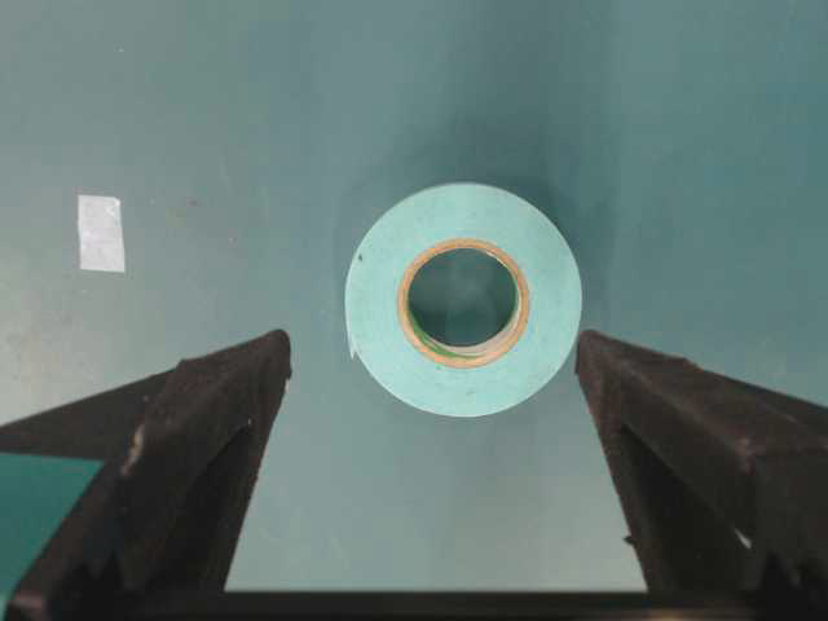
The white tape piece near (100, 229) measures 1.0 cm across.
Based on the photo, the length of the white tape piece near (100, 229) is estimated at 1.8 cm.
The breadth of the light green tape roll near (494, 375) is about 5.3 cm.
